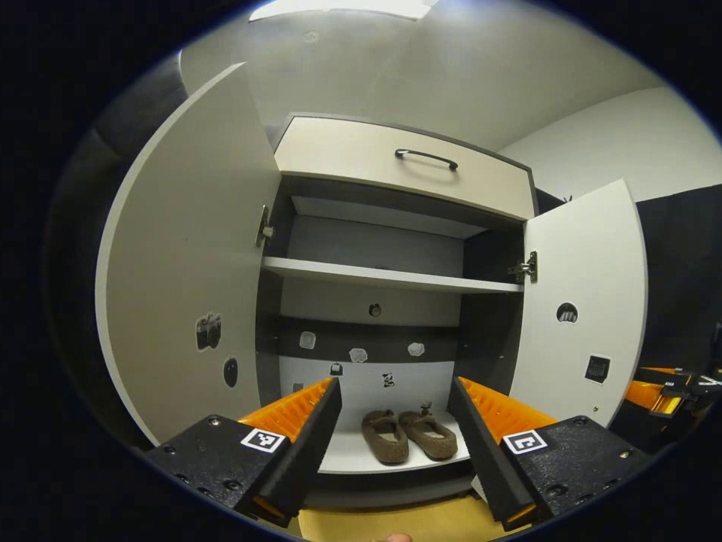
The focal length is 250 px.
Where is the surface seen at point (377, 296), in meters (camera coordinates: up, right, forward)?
(-0.070, 0.039, 0.585)

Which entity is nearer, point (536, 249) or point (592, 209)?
point (592, 209)

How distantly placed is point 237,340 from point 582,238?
0.50 metres

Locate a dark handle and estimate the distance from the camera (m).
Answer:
(425, 156), 0.369 m

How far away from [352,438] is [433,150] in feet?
2.49

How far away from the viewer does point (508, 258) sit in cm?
44.5

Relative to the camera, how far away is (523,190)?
1.267ft

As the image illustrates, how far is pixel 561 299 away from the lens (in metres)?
0.28

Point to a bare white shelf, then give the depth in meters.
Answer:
[384, 275], 0.357 meters

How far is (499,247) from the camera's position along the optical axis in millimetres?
477

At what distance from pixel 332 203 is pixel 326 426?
46.0 centimetres

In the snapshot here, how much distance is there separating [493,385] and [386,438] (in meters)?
0.27

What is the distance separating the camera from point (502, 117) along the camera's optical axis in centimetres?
133.1

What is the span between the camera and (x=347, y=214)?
0.55 m

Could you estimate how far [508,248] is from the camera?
0.45 m

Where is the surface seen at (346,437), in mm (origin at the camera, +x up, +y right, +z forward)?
(-480, -60, 479)

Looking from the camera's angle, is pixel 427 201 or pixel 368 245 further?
pixel 368 245

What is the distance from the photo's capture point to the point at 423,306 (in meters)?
0.59

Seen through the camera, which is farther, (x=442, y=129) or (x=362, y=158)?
(x=442, y=129)
